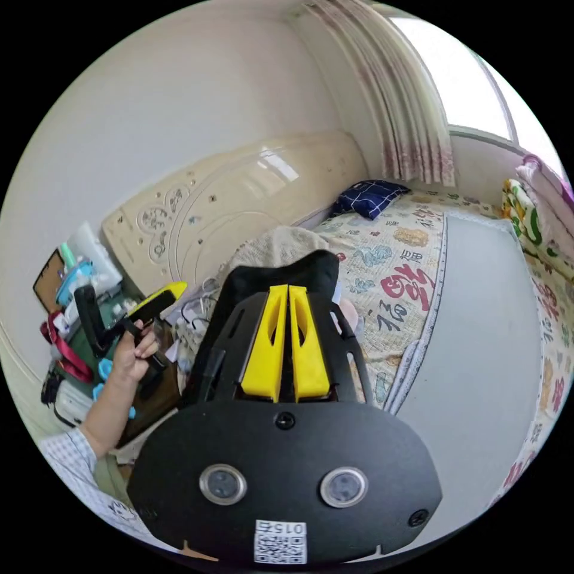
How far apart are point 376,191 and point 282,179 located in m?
0.856

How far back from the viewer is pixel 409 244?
29.25 inches

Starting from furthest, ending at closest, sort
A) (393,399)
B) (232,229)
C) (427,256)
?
(232,229) > (427,256) > (393,399)

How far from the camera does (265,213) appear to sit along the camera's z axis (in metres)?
1.097

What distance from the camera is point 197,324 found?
2.146 ft

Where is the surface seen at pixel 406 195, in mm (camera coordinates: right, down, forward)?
(1227, -970, 1276)

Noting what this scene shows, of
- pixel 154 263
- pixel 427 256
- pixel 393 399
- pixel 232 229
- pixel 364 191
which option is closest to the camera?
pixel 393 399

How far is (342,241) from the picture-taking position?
93.4cm

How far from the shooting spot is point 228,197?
94.1 cm

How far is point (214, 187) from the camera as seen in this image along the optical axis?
884mm

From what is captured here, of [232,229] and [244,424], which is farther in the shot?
[232,229]

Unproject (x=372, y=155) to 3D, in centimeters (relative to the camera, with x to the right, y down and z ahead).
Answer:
(99.3, -153.3, 137.6)

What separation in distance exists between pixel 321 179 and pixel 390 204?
0.633m

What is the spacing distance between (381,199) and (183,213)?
4.846 feet

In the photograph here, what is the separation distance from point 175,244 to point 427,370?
1.251 meters

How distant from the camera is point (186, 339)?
27.53 inches

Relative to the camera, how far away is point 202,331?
636 mm

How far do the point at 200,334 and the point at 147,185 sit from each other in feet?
3.007

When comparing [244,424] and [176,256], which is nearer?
[244,424]

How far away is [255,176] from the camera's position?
0.998 m

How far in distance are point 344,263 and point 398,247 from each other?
318mm

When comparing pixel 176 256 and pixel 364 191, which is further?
pixel 364 191

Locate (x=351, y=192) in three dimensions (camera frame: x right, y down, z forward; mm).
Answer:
(596, -873, 1280)
